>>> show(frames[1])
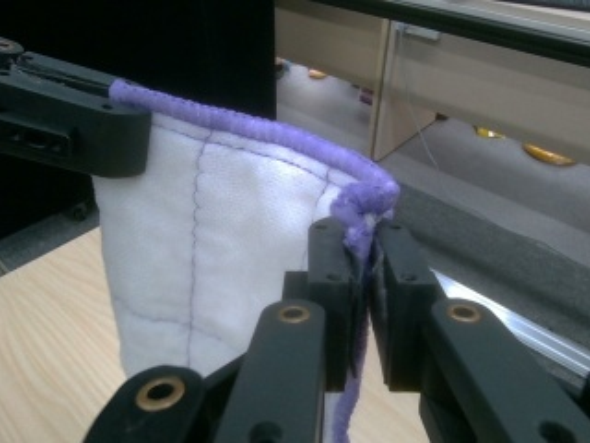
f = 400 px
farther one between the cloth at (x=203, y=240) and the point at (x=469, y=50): the point at (x=469, y=50)
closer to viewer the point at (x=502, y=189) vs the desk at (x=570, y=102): the desk at (x=570, y=102)
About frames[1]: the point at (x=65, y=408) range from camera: 0.40 m
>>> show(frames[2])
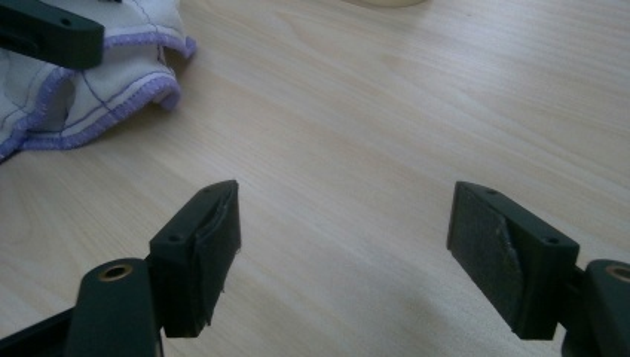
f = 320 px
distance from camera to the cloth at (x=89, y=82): 0.16 m
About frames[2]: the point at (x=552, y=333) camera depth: 0.07 m
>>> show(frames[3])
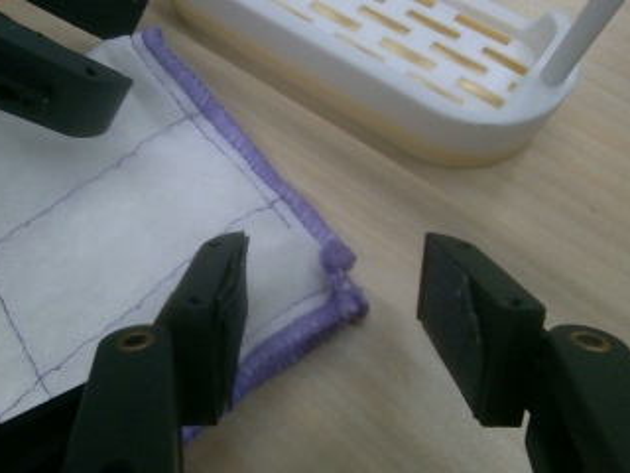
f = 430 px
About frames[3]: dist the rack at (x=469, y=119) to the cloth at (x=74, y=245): 0.13 m
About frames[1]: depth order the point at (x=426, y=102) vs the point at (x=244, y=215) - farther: the point at (x=426, y=102)
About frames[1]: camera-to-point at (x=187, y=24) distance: 1.17 m
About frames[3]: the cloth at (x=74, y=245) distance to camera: 0.14 m
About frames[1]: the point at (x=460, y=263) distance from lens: 1.39 m
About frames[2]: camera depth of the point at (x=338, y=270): 0.13 m
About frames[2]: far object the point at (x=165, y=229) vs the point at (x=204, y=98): the point at (x=204, y=98)
